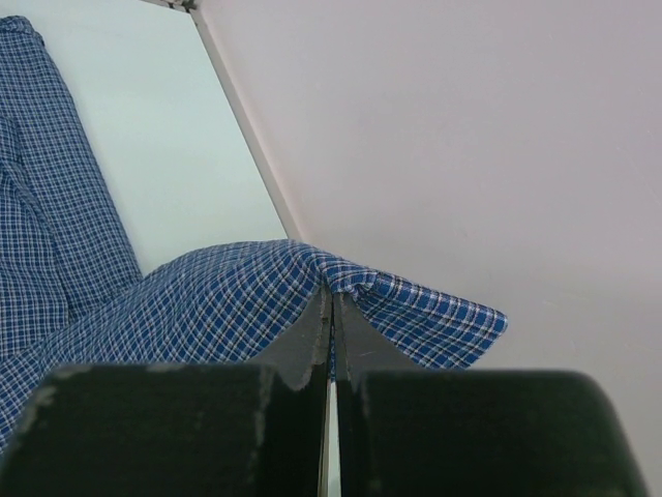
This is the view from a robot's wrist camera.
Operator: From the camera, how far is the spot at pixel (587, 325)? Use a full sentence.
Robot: The spot at pixel (587, 325) is at a depth of 14.3 inches.
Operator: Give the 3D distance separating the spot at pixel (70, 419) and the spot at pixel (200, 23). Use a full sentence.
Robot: The real-world distance between the spot at pixel (70, 419) and the spot at pixel (200, 23) is approximately 31.2 inches.
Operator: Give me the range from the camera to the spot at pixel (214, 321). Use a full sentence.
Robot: The spot at pixel (214, 321) has a depth from the camera of 7.2 inches.
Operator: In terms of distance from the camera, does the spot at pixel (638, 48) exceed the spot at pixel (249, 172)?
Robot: no
